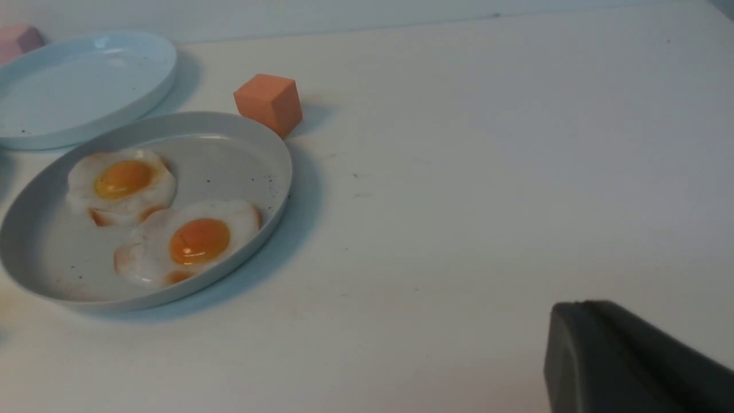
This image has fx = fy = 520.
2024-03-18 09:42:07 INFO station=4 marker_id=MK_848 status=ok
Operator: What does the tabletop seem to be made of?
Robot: Pale wood or laminate
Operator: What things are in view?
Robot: There are two round plates, two fried-egg-like items, an orange block, a pinkish block, a pale tabletop and a dark gripper part.
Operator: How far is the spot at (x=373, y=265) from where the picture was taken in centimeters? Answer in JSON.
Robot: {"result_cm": 31.4}
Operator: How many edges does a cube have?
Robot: Twelve edges
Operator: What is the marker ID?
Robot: The marker ID is MK_848.
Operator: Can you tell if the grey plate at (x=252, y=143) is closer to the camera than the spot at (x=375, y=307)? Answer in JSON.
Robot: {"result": false}
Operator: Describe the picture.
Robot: A round plate holding what look like two fried eggs sits on a pale tabletop near another plate and small blocks, with a dark gripper part at the lower right.
